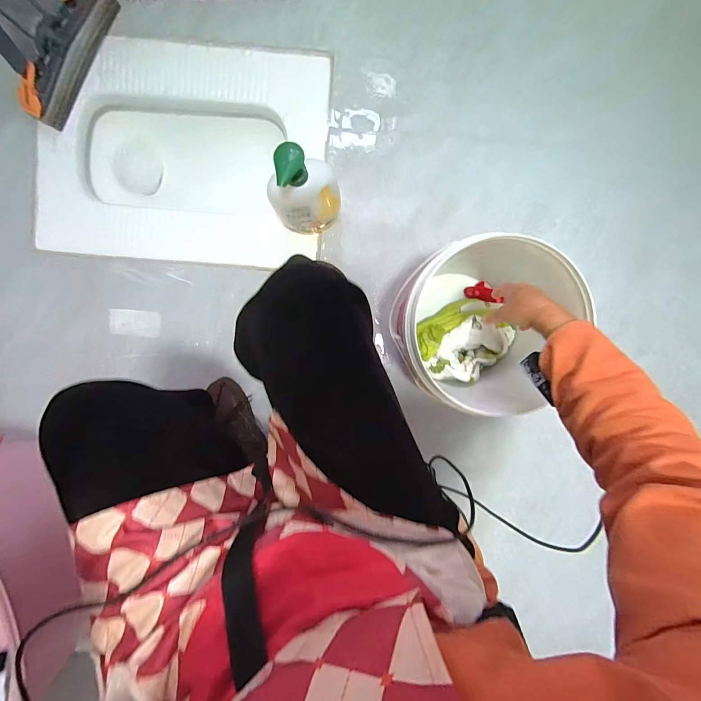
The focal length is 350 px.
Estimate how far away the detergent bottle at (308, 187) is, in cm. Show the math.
Endpoints: (296, 143), (296, 232)
True span ≈ 16.0 cm
Span in the image = 232 - 143 = 89 px
Distance = focal length · true span / span in the image = 350 · 16.0 / 89 = 62.9 cm
